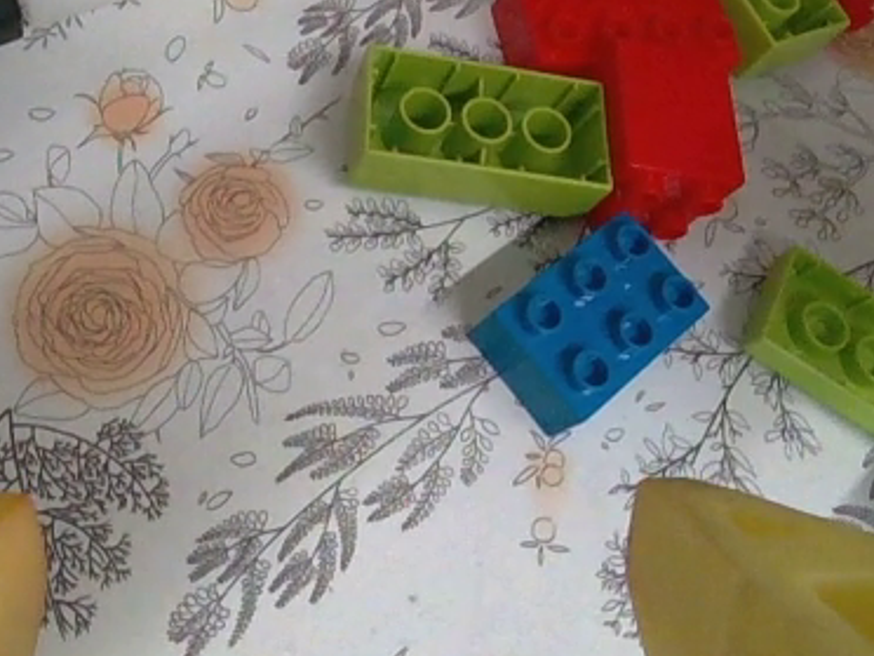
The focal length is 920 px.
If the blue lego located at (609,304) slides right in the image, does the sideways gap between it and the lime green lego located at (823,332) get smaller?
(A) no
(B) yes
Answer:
B
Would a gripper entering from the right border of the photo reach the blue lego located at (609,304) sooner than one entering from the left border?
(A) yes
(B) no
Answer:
A
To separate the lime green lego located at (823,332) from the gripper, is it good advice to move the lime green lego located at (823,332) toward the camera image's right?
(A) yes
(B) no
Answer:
A
